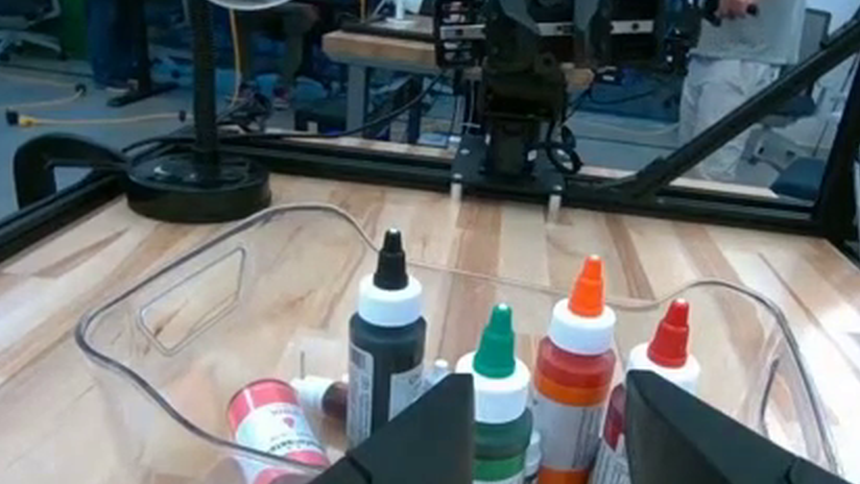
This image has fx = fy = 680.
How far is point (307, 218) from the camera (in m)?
0.641
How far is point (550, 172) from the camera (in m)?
0.771
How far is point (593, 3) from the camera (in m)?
0.518
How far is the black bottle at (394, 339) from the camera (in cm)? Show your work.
True size ≈ 3.2 cm
Opposite edges: (351, 338), (424, 340)
Size in the image = √((424 - 351)² + (340 - 338)²) = 73 px
Depth = focal length × true size / size in the image = 680 × 3.2 / 73 = 29.8 cm
